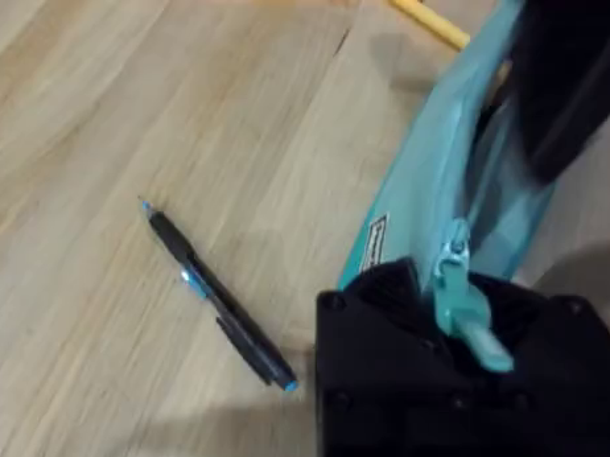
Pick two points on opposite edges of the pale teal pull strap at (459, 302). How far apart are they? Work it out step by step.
Physical size: about 1.8 cm
Opposite edges: (434, 311), (483, 294)
Apparent size = sqrt((483 - 434)^2 + (311 - 294)^2) = 52 px
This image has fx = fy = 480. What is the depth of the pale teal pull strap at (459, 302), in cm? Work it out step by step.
Distance = focal length * physical size / apparent size = 480 * 1.8 / 52 = 16.6 cm
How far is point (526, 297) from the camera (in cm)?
16.3
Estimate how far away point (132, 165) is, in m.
0.312
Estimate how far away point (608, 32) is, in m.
0.117
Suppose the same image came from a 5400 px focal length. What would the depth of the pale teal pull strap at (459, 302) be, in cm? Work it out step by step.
Distance = focal length * physical size / apparent size = 5400 * 1.8 / 52 = 186.9 cm
